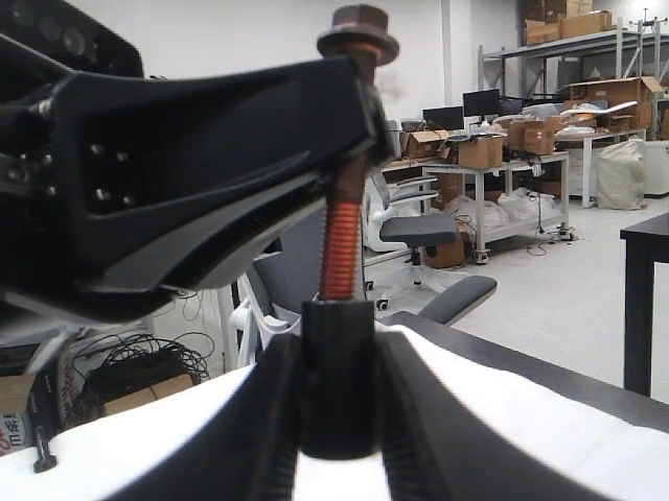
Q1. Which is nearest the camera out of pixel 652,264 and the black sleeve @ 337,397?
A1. The black sleeve @ 337,397.

